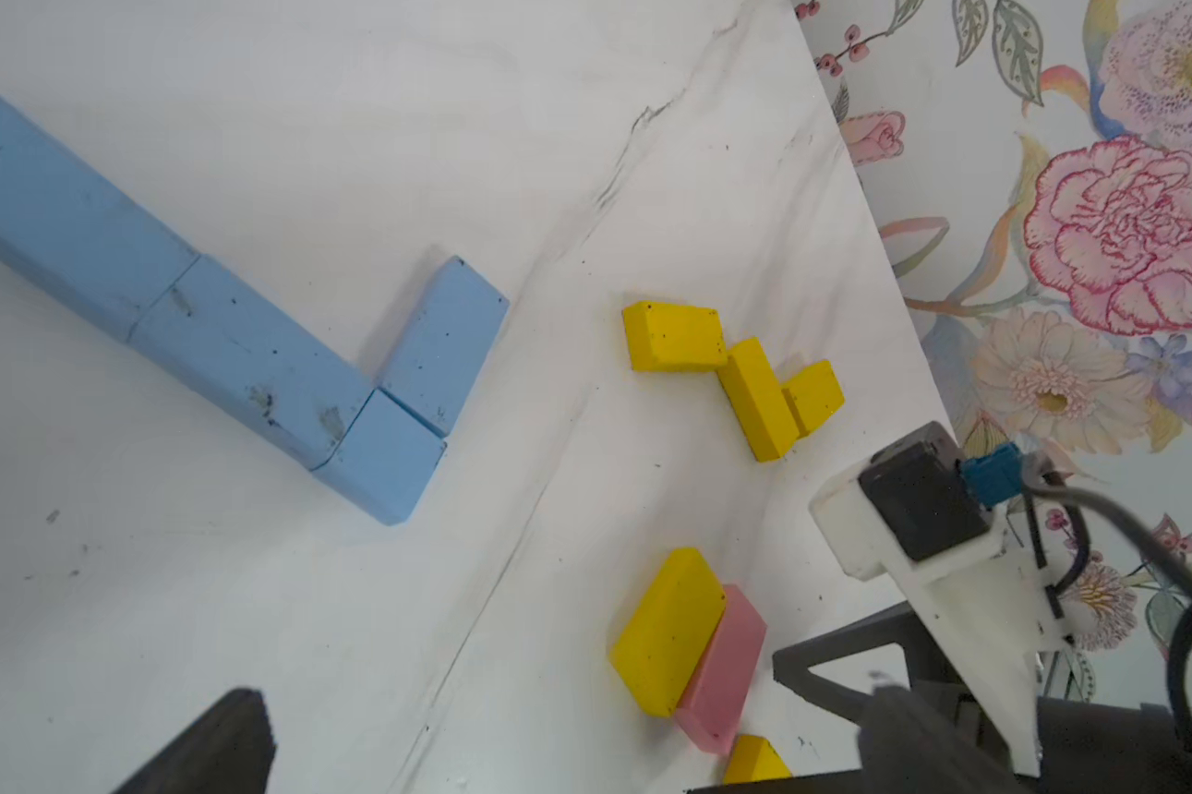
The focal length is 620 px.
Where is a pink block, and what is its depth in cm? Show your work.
Location: (710, 709)
Endpoints: (696, 745), (751, 606)
Span in the image = √((751 - 696)² + (745 - 606)²) = 149 px
True span ≈ 6.1 cm
Distance = focal length × true span / span in the image = 620 × 6.1 / 149 = 25.4 cm
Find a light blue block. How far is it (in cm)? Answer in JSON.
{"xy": [230, 344], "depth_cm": 17.5}
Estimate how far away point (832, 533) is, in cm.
19.8
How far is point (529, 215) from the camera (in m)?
0.285
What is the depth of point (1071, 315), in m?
0.543
